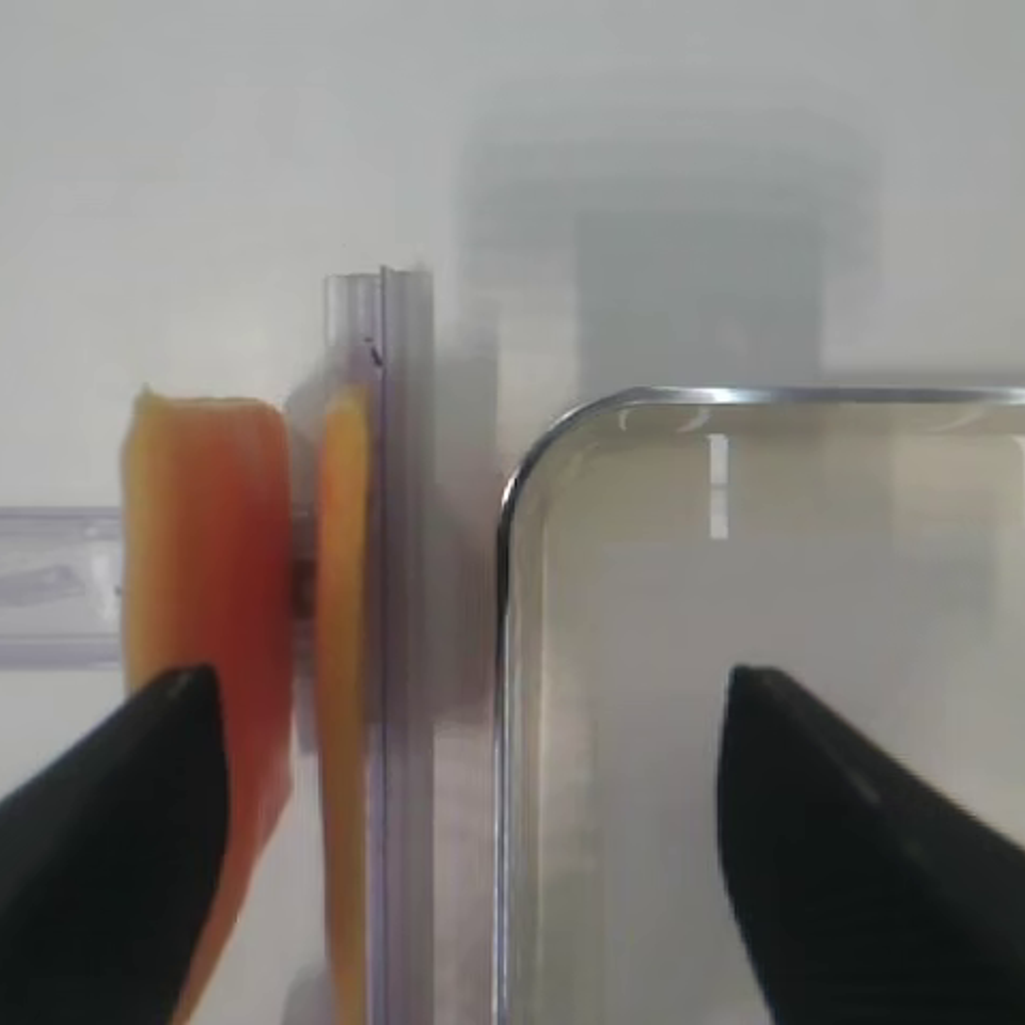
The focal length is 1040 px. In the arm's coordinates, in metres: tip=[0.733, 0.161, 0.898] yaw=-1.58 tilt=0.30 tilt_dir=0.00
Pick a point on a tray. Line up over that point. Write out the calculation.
Tray: pixel (517, 643)
Going straight down, the gripper lands at: (468, 559)
Gap right in the image ≈ 0.010 m
Gap up in the image ≈ -0.018 m
Image right, in the arm's axes = (cos(yaw), sin(yaw)) = (cos(-1.58), sin(-1.58)) = (-0.009, -1.000)
Image up, in the arm's axes = (-sin(yaw), cos(yaw)) = (1.000, -0.009)
Move = gap right * image right + gap up * image up = 0.010 * (-0.009, -1.000) + (-0.018) * (1.000, -0.009) = (-0.018, -0.010) m
Goal = tip + move = (0.733, 0.161) + (-0.018, -0.010) = (0.715, 0.151) m
Length of the move = sqrt((-0.018)^2 + (-0.010)^2) = 0.021 m
Lined up to begin with (within 0.02 m)? 0.021 >= 0.02, so no
